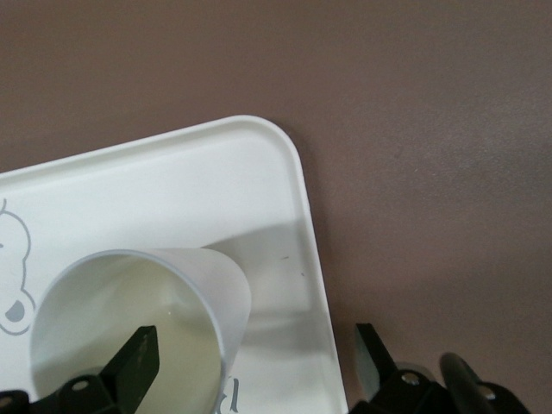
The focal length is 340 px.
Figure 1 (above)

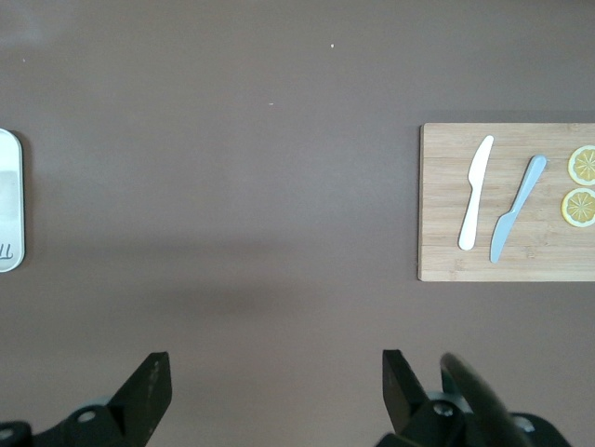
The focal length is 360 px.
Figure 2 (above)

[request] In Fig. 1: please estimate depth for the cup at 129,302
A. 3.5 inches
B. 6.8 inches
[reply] B.
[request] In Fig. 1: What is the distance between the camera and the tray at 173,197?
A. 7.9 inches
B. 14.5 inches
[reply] A.
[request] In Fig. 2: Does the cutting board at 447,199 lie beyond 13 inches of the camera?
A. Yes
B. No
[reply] A.
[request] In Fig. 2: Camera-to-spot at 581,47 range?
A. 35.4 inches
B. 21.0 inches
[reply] B.
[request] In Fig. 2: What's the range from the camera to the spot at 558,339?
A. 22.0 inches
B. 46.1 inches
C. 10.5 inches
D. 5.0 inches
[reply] A.
